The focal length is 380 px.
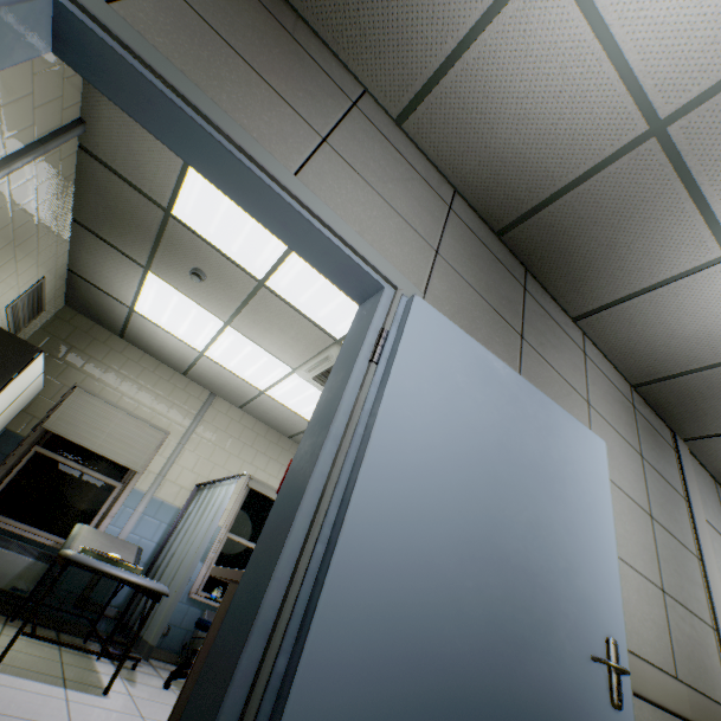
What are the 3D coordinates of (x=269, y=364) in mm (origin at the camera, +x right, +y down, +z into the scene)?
(-1186, 52, 4951)

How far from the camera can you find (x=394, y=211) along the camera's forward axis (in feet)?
6.64

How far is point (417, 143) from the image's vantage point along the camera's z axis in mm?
2398

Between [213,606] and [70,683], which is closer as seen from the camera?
[70,683]

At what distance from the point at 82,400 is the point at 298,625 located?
536 centimetres

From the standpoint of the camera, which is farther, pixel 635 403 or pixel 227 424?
pixel 227 424

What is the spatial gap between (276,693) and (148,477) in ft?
17.0

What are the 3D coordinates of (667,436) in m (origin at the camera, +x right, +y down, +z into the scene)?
(2.94, 0.73, 3.59)

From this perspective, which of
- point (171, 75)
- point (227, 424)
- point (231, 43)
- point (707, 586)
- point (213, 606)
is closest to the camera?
point (171, 75)

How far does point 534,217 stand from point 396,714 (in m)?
2.66

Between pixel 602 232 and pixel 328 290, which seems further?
pixel 328 290

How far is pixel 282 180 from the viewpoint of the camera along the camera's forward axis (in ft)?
5.07

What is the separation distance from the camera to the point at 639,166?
84.2 inches

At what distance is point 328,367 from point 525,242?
2.55 meters

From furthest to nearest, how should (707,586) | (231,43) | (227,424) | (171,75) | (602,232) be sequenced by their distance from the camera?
(227,424) > (707,586) > (602,232) > (231,43) > (171,75)

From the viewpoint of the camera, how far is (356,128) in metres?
2.07

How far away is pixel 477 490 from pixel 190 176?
124 inches

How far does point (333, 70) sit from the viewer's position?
213 centimetres

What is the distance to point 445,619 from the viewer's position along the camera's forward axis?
1.15 metres

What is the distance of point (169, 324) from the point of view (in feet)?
16.2

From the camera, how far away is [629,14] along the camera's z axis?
1721 mm

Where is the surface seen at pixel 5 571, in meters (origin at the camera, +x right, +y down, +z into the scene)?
(-3.78, 2.25, 4.05)

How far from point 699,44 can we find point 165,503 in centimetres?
649
